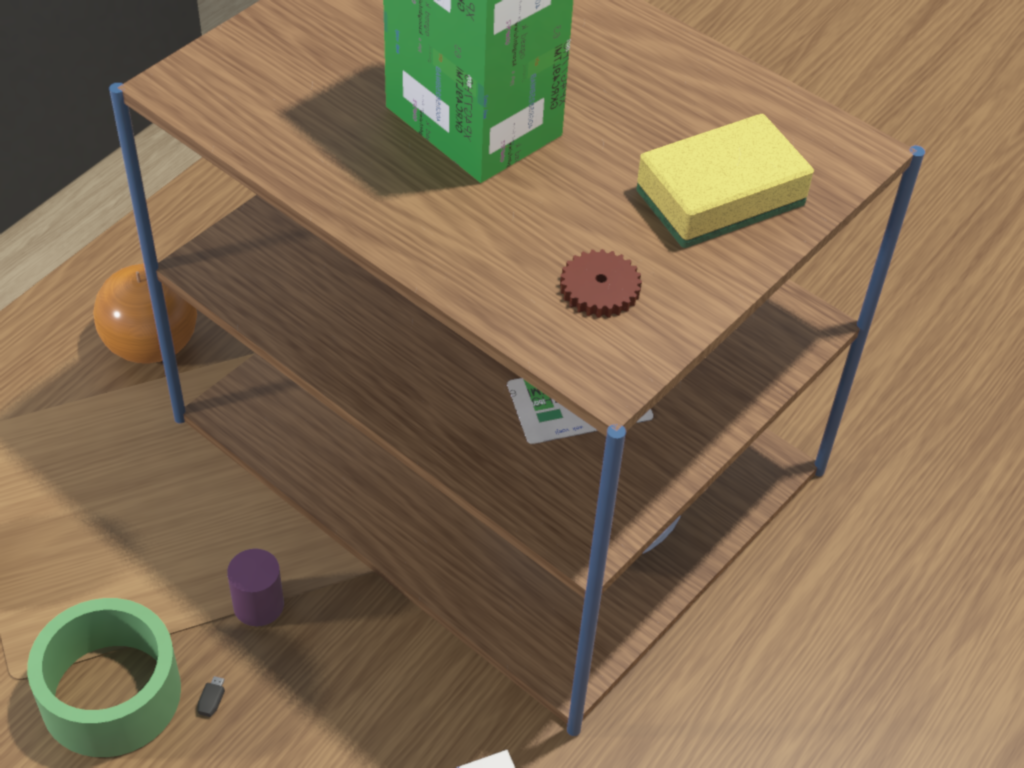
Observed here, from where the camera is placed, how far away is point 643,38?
1065 millimetres

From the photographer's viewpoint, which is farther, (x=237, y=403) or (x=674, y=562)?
(x=237, y=403)

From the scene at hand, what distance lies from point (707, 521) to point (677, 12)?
0.623 metres

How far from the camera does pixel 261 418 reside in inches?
49.68

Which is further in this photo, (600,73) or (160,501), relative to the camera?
(160,501)

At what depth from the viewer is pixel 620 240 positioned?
0.946 m

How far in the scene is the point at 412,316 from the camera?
3.671ft

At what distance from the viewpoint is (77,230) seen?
252.9 centimetres

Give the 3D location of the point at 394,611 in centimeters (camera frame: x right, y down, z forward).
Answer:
(-8.4, 16.3, 117.0)

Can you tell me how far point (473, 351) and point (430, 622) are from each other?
0.675ft

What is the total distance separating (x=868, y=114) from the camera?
1.535 metres

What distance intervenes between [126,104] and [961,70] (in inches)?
35.04

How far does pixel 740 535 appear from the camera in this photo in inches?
47.61

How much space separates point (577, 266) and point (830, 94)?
0.716m

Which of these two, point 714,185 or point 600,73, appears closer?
point 714,185

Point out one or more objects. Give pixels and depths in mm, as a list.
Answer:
- sponge (723, 180): 939 mm
- cylinder (255, 587): 1123 mm

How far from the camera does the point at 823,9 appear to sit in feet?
5.361

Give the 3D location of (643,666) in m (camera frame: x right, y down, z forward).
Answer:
(0.093, 0.199, 1.149)
